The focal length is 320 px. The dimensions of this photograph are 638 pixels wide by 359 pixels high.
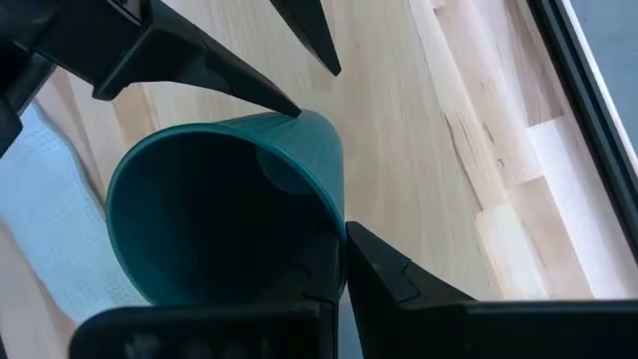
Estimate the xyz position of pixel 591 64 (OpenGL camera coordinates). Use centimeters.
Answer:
(29.4, 12.2, -34.5)

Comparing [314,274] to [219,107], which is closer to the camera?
[314,274]

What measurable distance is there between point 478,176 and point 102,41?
0.359 meters

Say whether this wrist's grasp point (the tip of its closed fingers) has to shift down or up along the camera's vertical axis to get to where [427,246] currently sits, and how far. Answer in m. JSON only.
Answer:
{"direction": "down", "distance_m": 0.028}

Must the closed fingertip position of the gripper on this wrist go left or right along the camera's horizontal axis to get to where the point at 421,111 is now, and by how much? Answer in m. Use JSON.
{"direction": "right", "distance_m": 0.059}

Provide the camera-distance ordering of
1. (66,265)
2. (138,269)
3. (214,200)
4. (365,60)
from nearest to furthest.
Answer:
(138,269), (214,200), (365,60), (66,265)

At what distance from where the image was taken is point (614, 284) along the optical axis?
0.343 m

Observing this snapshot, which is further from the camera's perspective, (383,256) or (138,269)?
(138,269)

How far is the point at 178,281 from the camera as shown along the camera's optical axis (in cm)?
12.4

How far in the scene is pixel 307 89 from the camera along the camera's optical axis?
0.745ft

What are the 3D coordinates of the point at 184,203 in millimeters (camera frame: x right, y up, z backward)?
(-57, -11, -140)

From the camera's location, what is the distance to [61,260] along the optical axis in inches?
14.98

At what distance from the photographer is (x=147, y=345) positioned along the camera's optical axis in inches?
1.36

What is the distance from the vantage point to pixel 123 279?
37.2 centimetres

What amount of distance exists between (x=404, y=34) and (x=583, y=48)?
257 mm

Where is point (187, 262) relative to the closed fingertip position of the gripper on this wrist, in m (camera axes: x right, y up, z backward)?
(-0.064, -0.016, -0.023)

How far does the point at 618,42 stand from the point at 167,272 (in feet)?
5.183

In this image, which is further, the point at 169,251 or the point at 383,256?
the point at 169,251

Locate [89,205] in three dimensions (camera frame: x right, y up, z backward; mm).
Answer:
(-272, -33, -382)

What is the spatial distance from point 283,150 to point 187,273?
7.4 cm

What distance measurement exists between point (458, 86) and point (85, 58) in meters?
0.356

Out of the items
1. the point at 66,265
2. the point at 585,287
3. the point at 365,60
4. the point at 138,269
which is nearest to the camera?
the point at 138,269

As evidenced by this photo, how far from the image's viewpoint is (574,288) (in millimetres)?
346

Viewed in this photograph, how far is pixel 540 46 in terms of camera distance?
0.355m

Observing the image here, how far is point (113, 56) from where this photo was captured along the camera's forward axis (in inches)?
3.72

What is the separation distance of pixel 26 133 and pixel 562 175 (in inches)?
24.51

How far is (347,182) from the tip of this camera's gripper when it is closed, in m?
0.115
